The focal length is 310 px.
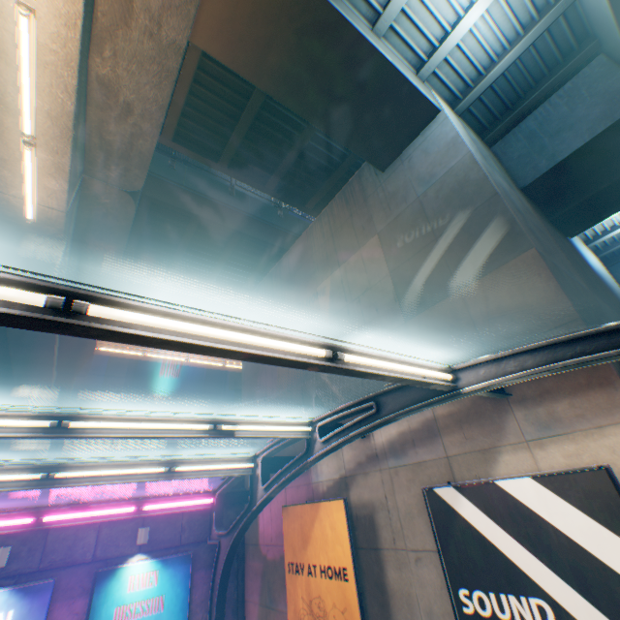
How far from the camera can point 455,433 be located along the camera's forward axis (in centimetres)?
599

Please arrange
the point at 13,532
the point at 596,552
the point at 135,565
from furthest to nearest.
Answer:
the point at 135,565 → the point at 13,532 → the point at 596,552

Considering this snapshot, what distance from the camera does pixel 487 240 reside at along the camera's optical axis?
6340 millimetres

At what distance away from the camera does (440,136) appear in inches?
315

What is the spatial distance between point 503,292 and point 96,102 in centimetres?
916

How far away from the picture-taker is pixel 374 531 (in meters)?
6.97

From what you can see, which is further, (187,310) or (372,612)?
(187,310)

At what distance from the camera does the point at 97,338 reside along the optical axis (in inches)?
86.8

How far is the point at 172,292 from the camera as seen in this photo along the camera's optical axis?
13.6 metres

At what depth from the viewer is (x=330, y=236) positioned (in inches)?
439

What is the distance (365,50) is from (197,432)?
8.69 metres

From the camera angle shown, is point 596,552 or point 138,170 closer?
point 596,552

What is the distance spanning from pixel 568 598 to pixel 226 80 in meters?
12.1

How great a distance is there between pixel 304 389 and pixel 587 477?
24.6 ft

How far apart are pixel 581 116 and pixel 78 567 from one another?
18865 millimetres

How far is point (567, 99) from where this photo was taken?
9141 mm

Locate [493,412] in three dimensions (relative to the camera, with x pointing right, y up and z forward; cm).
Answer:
(328, -182, 554)

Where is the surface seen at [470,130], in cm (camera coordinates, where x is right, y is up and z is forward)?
(511, 573, 988)

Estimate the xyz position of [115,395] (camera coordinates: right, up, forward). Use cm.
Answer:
(-1818, -802, 2902)

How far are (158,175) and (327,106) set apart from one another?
7359 mm

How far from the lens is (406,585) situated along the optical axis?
611cm

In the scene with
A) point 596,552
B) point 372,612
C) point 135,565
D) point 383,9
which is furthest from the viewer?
point 135,565
